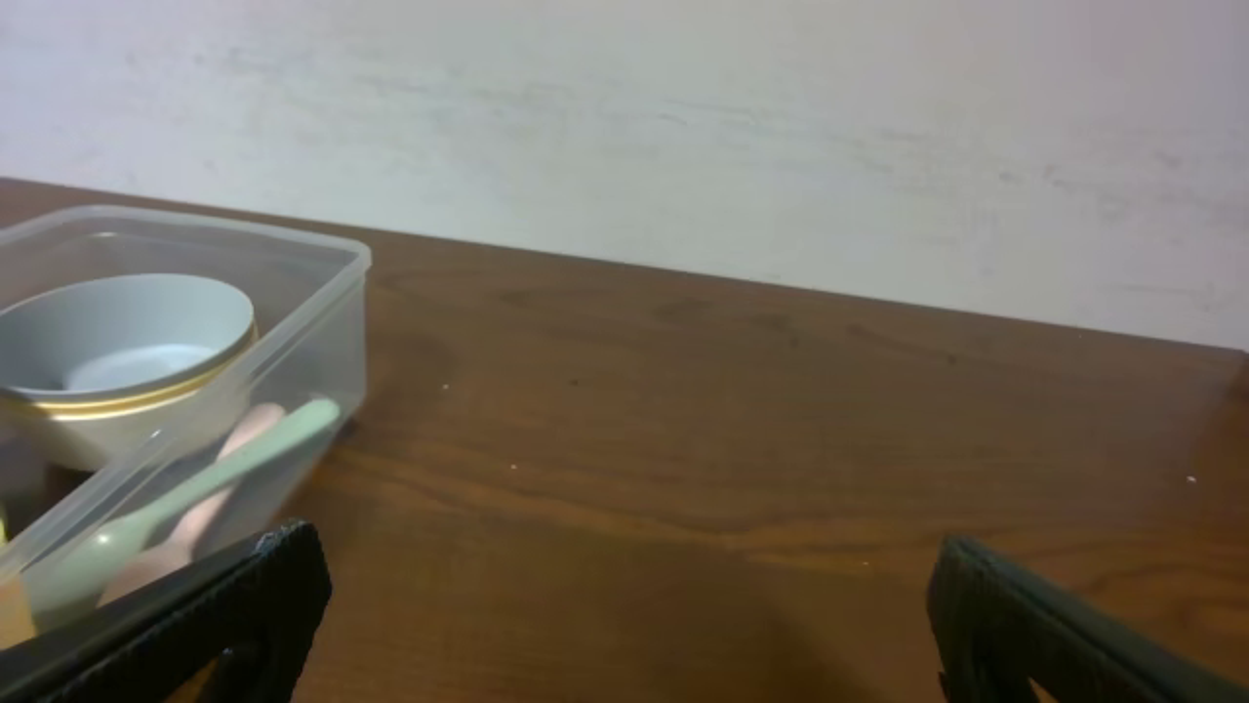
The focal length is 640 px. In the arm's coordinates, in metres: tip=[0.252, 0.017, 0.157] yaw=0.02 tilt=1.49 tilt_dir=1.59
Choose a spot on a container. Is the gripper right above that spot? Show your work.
Container: pixel (297, 270)
Spot straight below the gripper: below the picture
Offset right in the picture ≈ -0.182 m
Offset up in the picture ≈ 0.268 m
Picture right, in the arm's axes = (cos(yaw), sin(yaw)) = (cos(0.02), sin(0.02)) = (1.000, 0.020)
Picture up, in the arm's axes = (-sin(yaw), cos(yaw)) = (-0.020, 1.000)
Move = offset right × picture right + offset up × picture up = -0.182 × (1.000, 0.020) + 0.268 × (-0.020, 1.000) = (-0.187, 0.264) m
New position = tip + move = (0.252, 0.017) + (-0.187, 0.264) = (0.065, 0.281) m
Length of the move = √((-0.187)² + 0.264²) = 0.324 m
Lined up (within 0.02 m)? 0.324 ≥ 0.02, so no
